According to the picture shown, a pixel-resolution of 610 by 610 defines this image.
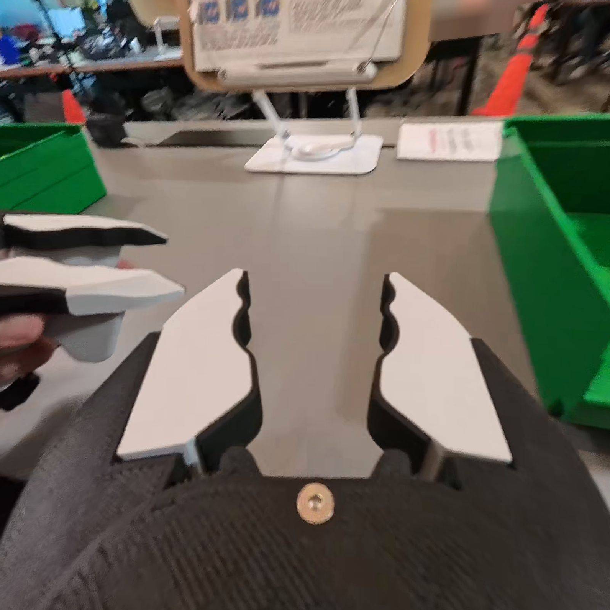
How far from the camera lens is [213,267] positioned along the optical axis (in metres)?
0.349

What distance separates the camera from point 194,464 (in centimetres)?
6.7

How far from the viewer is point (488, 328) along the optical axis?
9.90 inches

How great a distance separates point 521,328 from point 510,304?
0.031 m

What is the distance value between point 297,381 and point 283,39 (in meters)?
0.425

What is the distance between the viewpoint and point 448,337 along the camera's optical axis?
0.091 m

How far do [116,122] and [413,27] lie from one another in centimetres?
62.1

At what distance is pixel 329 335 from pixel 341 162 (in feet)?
1.180

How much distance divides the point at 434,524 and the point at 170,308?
0.302m

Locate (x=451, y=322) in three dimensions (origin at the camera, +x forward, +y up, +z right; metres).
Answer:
(0.097, -0.005, 0.047)

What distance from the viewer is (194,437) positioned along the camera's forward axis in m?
0.066

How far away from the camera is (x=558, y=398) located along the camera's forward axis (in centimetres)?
18.4

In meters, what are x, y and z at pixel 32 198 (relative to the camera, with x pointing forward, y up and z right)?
(0.403, 0.138, -0.347)

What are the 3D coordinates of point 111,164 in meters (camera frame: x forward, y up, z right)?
(0.611, 0.280, -0.379)

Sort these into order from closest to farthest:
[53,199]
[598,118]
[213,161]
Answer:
[598,118] → [53,199] → [213,161]

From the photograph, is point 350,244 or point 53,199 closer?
point 350,244

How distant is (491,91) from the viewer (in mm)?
3170

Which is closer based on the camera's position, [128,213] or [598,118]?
[598,118]

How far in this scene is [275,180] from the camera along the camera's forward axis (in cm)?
49.1

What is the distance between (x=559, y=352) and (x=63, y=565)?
0.230 metres

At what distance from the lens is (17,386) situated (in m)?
0.215

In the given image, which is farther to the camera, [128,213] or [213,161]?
[213,161]

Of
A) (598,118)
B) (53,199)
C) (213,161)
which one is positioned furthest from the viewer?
(213,161)
